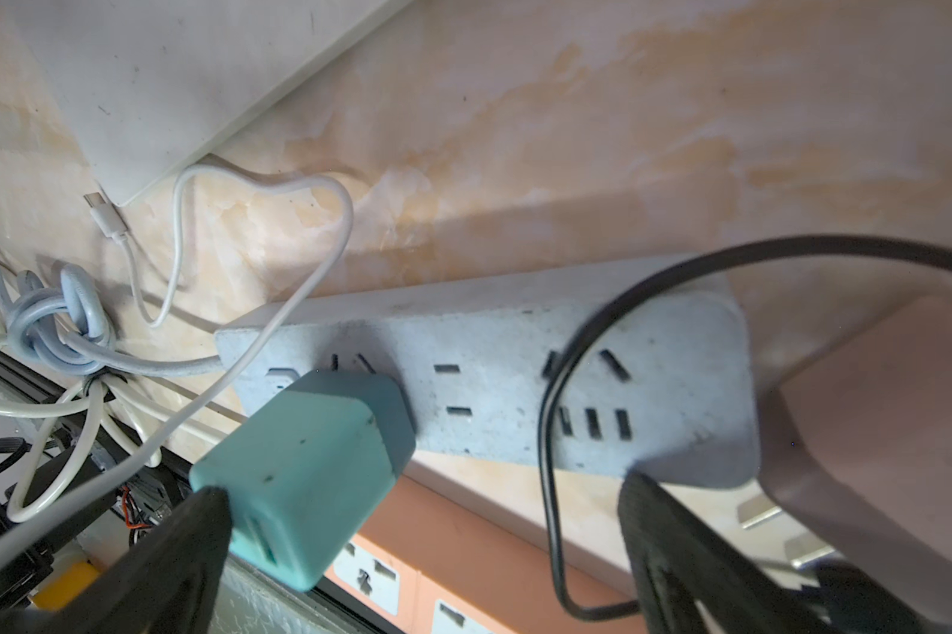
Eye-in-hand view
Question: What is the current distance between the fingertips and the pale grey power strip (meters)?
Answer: Distance is 0.057 metres.

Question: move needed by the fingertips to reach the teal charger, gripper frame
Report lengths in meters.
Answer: Go 0.028 metres left, 0.010 metres up and 0.003 metres forward.

